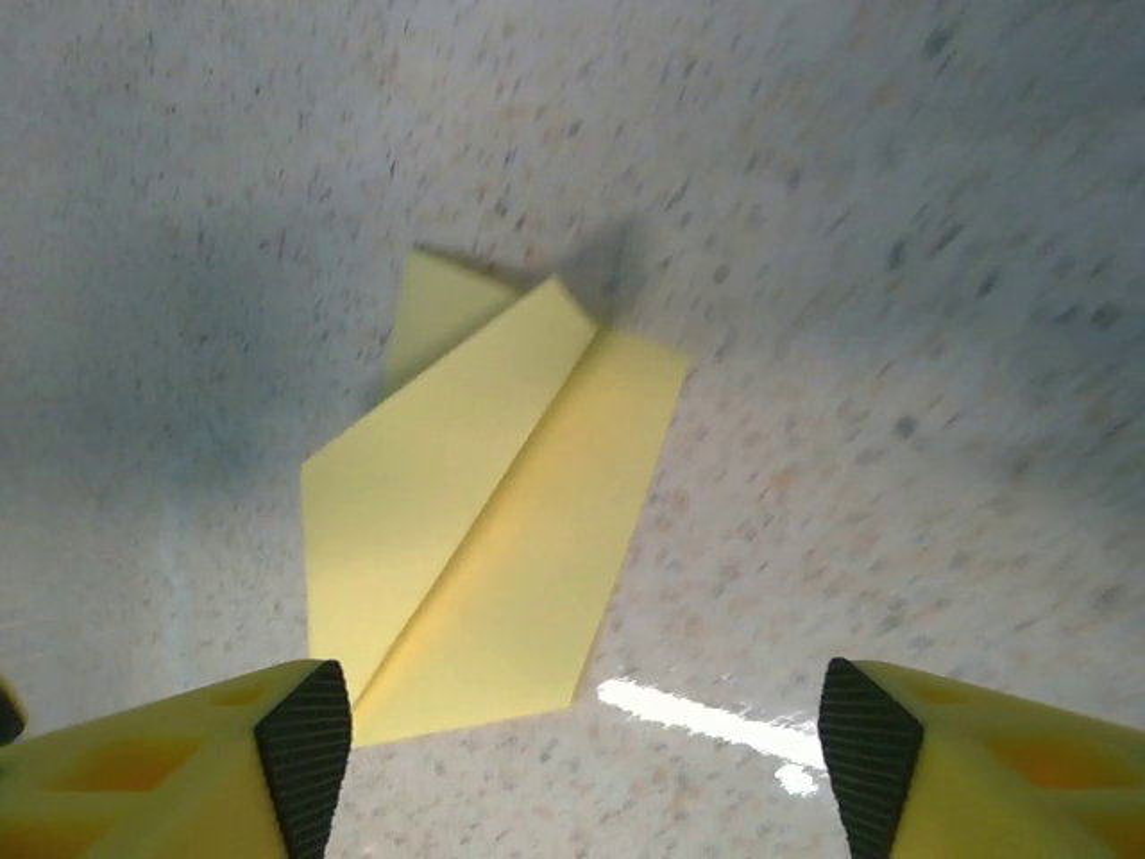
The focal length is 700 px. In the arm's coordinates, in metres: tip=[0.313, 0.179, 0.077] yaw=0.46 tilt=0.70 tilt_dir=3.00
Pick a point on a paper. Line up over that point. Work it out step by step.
Paper: at (471, 514)
Going straight down, the gripper lands at: (770, 575)
Offset right in the picture ≈ -0.077 m
Offset up in the picture ≈ 0.006 m
Picture right, in the arm's axes = (cos(yaw), sin(yaw)) = (cos(0.46), sin(0.46)) = (0.896, 0.444)
Picture up, in the arm's axes = (-sin(yaw), cos(yaw)) = (-0.444, 0.896)
Move = offset right × picture right + offset up × picture up = -0.077 × (0.896, 0.444) + 0.006 × (-0.444, 0.896) = (-0.072, -0.029) m
Target = tip + move = (0.313, 0.179) + (-0.072, -0.029) = (0.241, 0.150) m
Length of the move = √((-0.072)² + (-0.029)²) = 0.078 m
Lined up before the move (within 0.02 m)? 0.078 ≥ 0.02, so no
